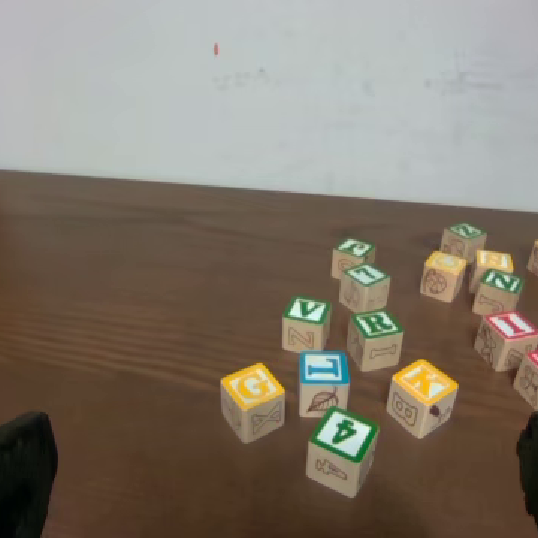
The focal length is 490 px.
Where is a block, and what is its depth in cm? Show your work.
Location: (423, 389)
Edges: (392, 376), (448, 419)
Size in pixels = sqrt((448 - 392)^2 + (419 - 376)^2) = 71 px
True size: about 4.6 cm
Distance = focal length * true size / size in pixels = 490 * 4.6 / 71 = 31.7 cm
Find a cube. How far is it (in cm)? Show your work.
Location: (341, 449)
Edges: (325, 484), (359, 416)
Size in pixels = sqrt((359 - 325)^2 + (484 - 416)^2) = 76 px
True size: about 4.1 cm
Distance = focal length * true size / size in pixels = 490 * 4.1 / 76 = 26.4 cm
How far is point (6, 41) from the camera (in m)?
0.588
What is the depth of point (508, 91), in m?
0.524
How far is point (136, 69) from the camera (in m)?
0.580
